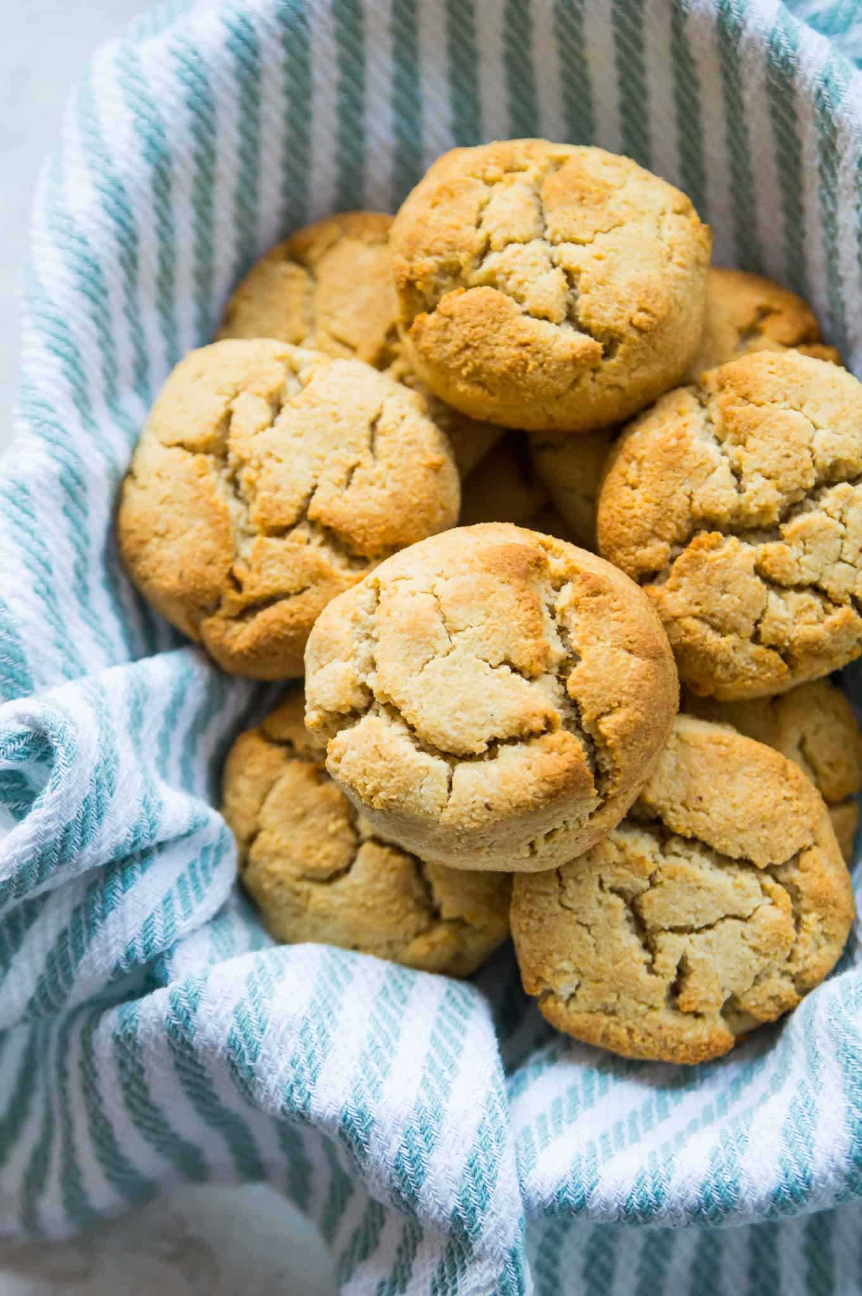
- What is the distance between the camera and the biscuit at <490, 696>?
(A) 6.9 cm
(B) 14.0 cm
(C) 57.4 cm
(D) 28.4 cm
- (D) 28.4 cm
- Estimate the distance between the camera and pixel <677, 466>.
(A) 15.7 cm
(B) 31.3 cm
(C) 44.3 cm
(D) 22.1 cm
- (B) 31.3 cm
- Less than 20 cm between the lens and pixel <664, 472>?
(A) Yes
(B) No
- (B) No
- What's the depth to pixel <788, 890>?
(A) 31.6 cm
(B) 16.3 cm
- (A) 31.6 cm
- Please report the distance between the lens and pixel <546, 716>.
(A) 6.1 cm
(B) 28.3 cm
(C) 13.2 cm
(D) 2.9 cm
- (B) 28.3 cm
